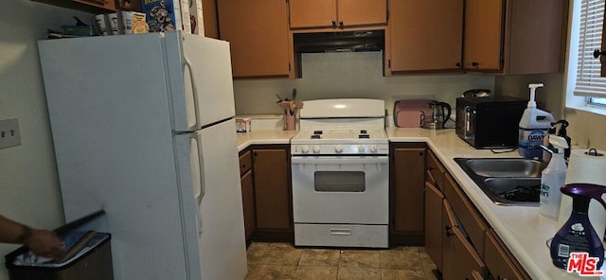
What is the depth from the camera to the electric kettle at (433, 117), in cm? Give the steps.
Opposite edges: (420, 115), (451, 115)
Actual span across the line of sight ~ 24.6 cm
Span in pixels = 451 - 420 = 31 px
Focal length ~ 390 px
Depth = focal length * actual span / span in pixels = 390 * 24.6 / 31 = 309.5 cm
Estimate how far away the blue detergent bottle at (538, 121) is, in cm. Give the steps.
Opposite edges: (543, 84), (524, 158)
Actual span across the line of sight ~ 38.3 cm
Span in pixels = sqrt((543 - 524)**2 + (158 - 84)**2) = 76 px
Depth = focal length * actual span / span in pixels = 390 * 38.3 / 76 = 196.5 cm
